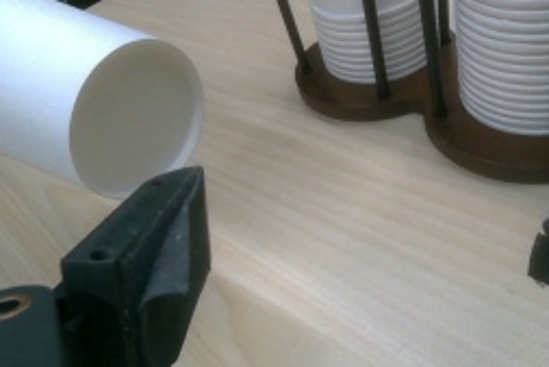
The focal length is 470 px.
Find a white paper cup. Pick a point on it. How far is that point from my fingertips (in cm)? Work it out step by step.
Where the fingertips would meet: at (370, 188), depth ≈ 11.2 cm
White paper cup: at (70, 94), depth ≈ 13.4 cm
Ahead = object depth - fingertip depth = 13.4 - 11.2 = 2.2 cm
Right of the fingertips ≈ -8.4 cm
Down from the fingertips ≈ -2.5 cm
Total distance = √(ahead² + right² + down²) = √(2.2² + (-8.4)² + (-2.5)²) = 9.0 cm
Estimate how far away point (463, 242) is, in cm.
20.4
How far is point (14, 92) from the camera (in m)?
0.140
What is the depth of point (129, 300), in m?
0.065
